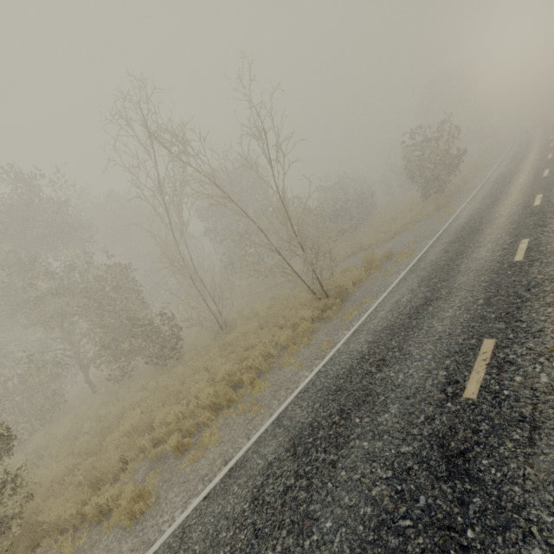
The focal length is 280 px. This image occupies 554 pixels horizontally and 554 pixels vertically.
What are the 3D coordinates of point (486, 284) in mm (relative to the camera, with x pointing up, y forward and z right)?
(-180, 6758, 5121)

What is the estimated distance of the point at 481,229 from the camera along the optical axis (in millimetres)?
10578

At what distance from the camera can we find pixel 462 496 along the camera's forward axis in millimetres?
3004

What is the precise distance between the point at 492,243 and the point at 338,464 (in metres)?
8.55

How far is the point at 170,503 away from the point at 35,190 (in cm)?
1845

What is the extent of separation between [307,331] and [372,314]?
7.96 ft

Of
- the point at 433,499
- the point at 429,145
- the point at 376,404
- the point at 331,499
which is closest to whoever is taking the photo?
the point at 433,499

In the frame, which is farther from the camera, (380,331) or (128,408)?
(128,408)

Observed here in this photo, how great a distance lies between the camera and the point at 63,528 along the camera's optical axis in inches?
258

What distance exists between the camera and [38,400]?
15.2 meters

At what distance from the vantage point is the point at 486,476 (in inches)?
121

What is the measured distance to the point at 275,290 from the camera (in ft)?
65.2

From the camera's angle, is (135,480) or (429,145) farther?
(429,145)

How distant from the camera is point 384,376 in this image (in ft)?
18.0

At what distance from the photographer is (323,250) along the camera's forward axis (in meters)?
10.7

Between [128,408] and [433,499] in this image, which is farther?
[128,408]

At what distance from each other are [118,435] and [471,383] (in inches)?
417

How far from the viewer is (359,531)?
3.17 meters

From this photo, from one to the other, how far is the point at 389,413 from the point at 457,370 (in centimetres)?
136

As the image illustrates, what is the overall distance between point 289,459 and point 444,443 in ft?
8.07

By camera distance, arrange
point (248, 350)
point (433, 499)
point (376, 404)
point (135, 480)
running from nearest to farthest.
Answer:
point (433, 499) < point (376, 404) < point (135, 480) < point (248, 350)

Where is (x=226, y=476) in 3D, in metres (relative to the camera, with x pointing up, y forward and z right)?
(-3.74, 5.19, -0.95)
